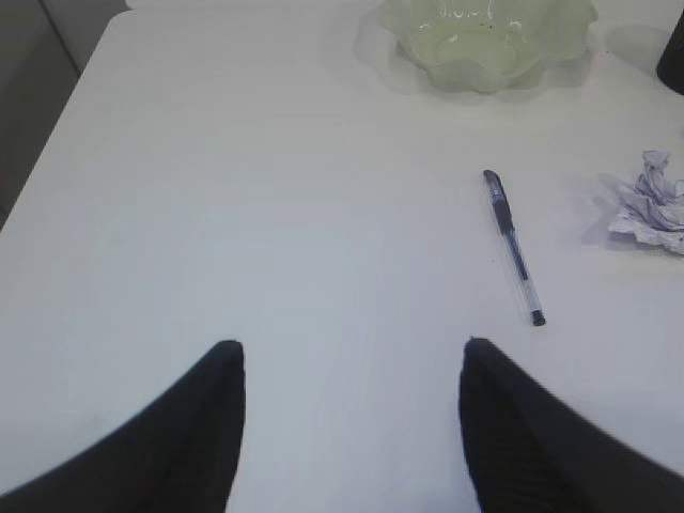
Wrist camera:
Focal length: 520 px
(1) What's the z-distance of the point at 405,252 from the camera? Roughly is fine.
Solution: The camera is 423 mm from the point at 405,252.
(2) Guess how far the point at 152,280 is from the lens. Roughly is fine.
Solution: It's 416 mm away.
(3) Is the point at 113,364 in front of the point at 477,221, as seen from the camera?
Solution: Yes
